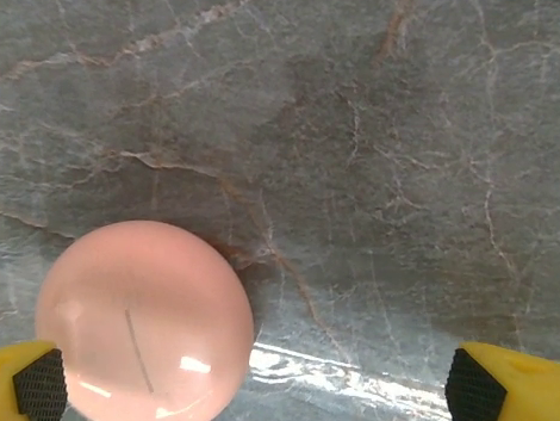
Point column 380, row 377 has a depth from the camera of 11.2 cm.
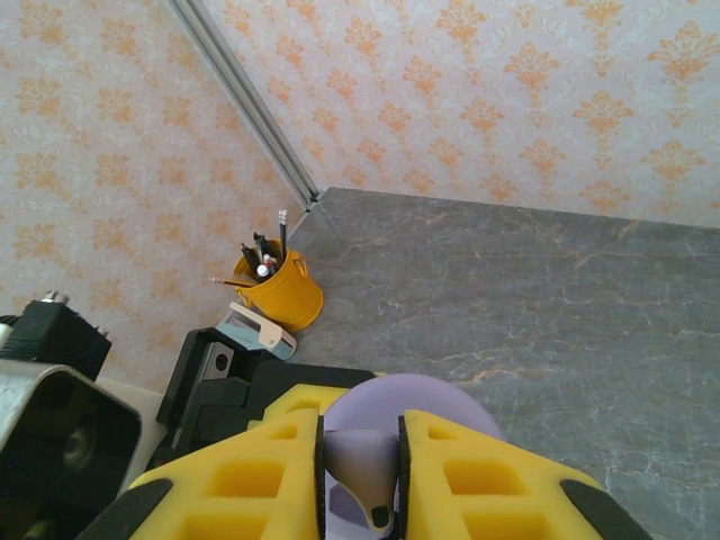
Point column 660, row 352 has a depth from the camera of 45.6 cm.
